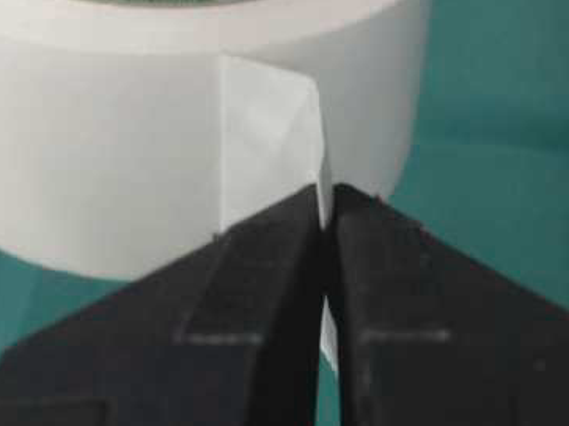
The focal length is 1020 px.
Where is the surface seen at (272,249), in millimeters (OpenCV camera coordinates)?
(-1, 4, 122)

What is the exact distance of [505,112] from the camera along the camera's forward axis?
0.48 meters

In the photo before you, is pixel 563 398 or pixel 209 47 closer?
pixel 563 398

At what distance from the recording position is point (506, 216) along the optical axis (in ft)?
1.42

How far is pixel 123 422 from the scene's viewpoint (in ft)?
0.26

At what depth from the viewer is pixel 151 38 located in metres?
0.15

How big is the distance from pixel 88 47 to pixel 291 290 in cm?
5.9

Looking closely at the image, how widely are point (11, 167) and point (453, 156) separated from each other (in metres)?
0.31

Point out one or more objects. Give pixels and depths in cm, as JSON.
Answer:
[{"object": "tape", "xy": [154, 27], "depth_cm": 15.6}]

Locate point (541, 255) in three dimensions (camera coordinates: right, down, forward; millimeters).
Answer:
(106, 18, 418)

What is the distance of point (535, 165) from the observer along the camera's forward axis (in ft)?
1.50

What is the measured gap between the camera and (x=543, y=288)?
405 mm

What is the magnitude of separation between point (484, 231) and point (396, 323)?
33.7cm

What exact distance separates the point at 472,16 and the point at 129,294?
46.3 centimetres

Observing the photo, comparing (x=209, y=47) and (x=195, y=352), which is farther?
(x=209, y=47)

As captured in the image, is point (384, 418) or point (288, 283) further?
point (288, 283)

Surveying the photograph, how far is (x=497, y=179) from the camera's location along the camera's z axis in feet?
1.47

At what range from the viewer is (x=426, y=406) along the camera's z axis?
7.9 cm
